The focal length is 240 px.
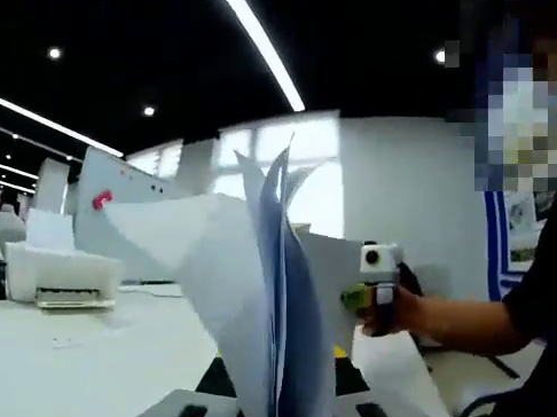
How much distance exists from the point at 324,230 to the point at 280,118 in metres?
1.595

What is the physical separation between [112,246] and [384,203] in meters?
2.352

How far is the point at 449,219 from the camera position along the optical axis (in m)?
2.016

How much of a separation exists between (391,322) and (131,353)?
18.13 inches

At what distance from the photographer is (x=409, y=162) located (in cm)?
231.4

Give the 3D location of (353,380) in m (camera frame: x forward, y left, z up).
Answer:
(0.061, -0.025, -0.056)

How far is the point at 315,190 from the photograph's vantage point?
2.646 meters

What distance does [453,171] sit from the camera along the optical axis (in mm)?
2089

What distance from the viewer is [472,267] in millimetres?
1803

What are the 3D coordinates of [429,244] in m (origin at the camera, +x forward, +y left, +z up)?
(2.056, -1.505, -0.339)

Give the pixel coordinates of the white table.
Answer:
(61, 369)

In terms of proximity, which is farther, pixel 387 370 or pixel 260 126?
pixel 260 126

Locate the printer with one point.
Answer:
(62, 275)

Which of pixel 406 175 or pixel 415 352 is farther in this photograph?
pixel 406 175

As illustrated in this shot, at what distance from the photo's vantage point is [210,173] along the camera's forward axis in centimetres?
321.2

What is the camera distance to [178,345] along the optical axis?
1.351ft

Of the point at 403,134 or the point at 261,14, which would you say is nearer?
the point at 261,14

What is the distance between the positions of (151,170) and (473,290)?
487.2 cm

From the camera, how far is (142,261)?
1151mm

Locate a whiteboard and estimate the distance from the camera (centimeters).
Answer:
[123, 193], 104.6 centimeters
